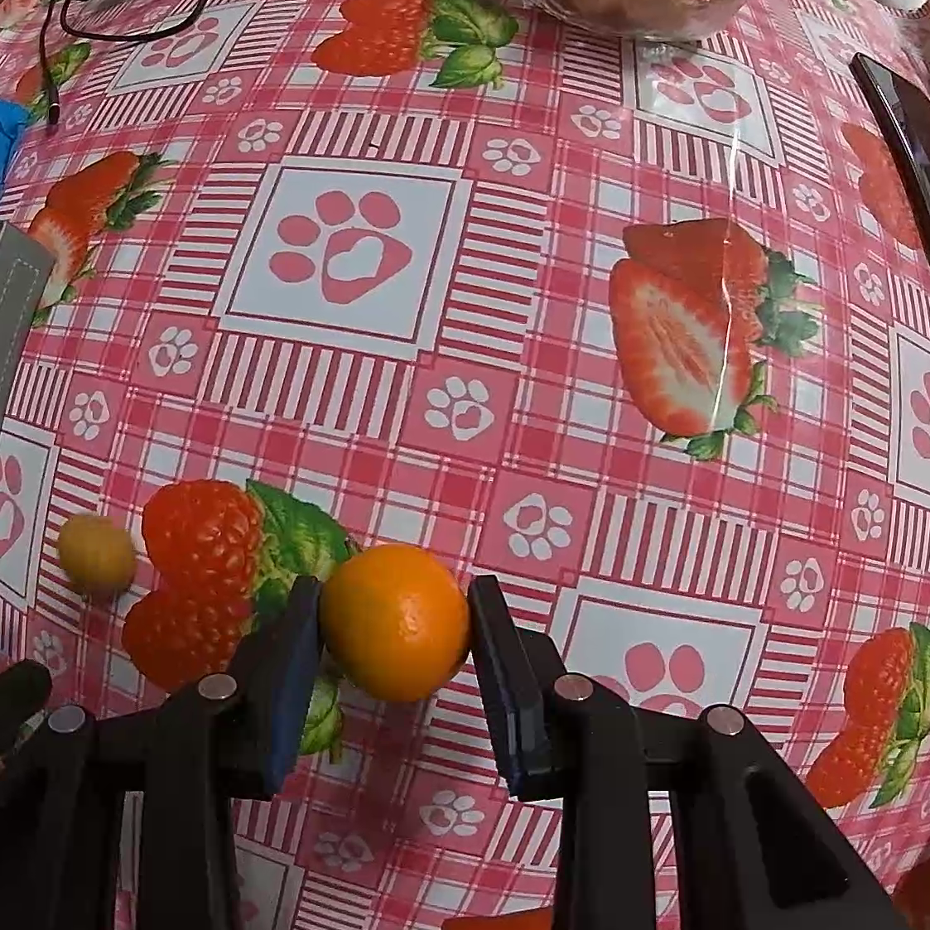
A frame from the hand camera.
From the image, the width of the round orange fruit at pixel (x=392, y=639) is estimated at 3.2 centimetres.
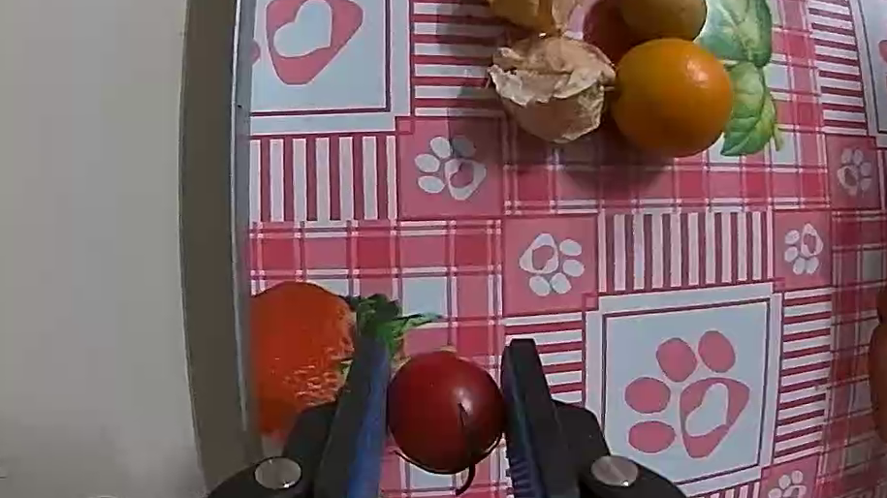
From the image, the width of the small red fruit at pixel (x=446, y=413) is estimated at 2.3 centimetres.
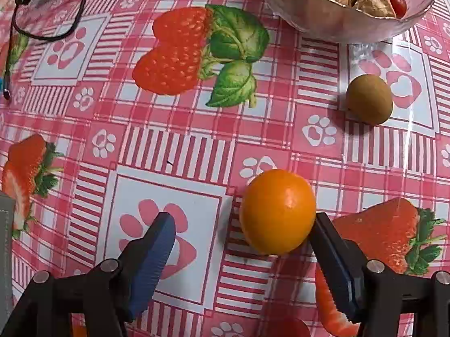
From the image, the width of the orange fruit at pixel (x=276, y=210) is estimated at 3.3 centimetres.
